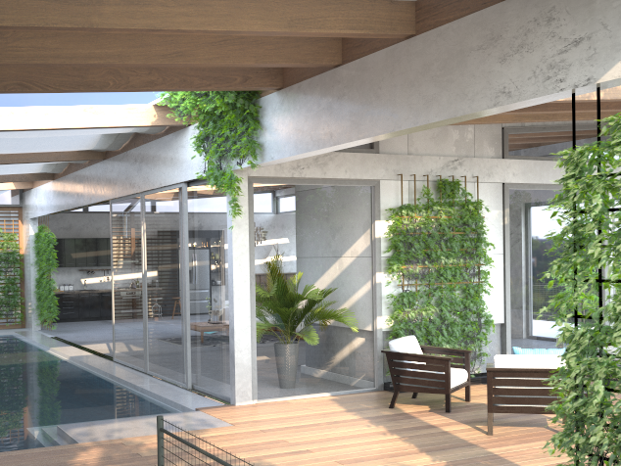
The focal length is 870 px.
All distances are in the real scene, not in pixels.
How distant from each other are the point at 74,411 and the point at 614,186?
7.24 m

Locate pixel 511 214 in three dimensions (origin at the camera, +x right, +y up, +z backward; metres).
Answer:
(2.75, 0.24, -12.00)

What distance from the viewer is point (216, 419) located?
914 cm

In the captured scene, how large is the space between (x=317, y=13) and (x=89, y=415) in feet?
18.8

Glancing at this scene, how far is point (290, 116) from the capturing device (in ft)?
28.3

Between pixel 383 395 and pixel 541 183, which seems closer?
pixel 383 395

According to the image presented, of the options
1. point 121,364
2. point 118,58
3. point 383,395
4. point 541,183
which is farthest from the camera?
point 121,364

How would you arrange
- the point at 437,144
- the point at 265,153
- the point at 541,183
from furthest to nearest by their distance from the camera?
the point at 541,183 → the point at 437,144 → the point at 265,153

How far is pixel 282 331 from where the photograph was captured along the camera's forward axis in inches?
405

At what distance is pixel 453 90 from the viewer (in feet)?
20.9

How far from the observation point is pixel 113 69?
801cm

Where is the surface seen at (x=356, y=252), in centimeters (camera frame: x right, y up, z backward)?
(56, -24, -1081)

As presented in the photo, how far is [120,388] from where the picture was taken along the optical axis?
1196 cm

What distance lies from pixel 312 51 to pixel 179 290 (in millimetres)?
4924

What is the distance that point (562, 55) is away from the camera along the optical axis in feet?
17.7

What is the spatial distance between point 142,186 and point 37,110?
2905mm

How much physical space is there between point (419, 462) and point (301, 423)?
198 centimetres

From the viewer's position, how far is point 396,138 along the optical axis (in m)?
11.1

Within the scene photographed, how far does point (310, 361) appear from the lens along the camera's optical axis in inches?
412

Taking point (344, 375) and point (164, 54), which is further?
point (344, 375)

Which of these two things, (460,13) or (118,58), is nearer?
(460,13)

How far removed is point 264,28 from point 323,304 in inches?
196

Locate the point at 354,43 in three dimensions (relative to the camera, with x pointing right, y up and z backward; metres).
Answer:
(0.37, 1.64, -7.61)
